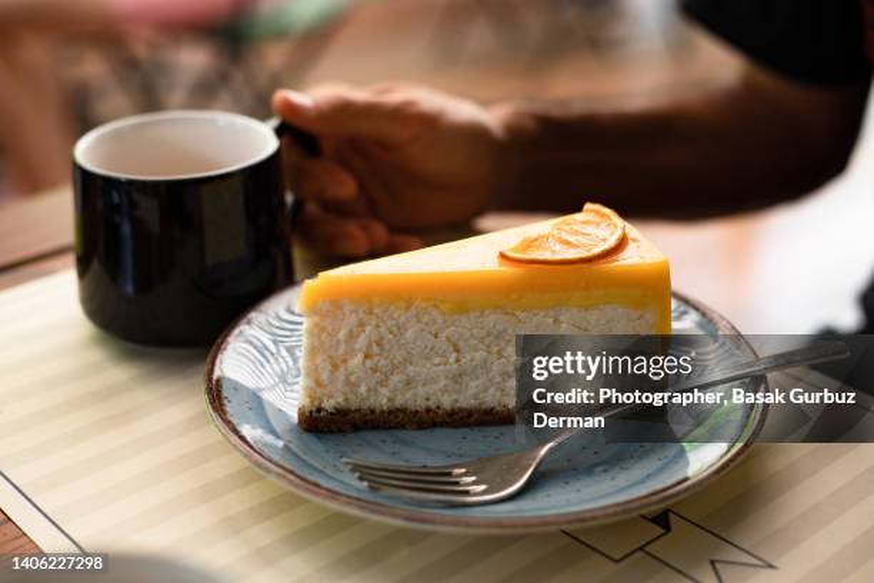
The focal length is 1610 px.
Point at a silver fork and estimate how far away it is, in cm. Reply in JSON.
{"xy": [527, 462], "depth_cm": 54.1}
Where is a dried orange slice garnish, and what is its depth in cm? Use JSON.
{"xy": [573, 237], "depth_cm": 59.3}
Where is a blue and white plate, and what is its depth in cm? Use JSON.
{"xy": [540, 506], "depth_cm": 51.7}
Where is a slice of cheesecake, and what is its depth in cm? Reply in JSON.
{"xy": [460, 327], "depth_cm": 59.1}
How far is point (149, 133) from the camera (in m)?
0.68
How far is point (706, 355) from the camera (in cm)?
60.0
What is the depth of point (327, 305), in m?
0.58
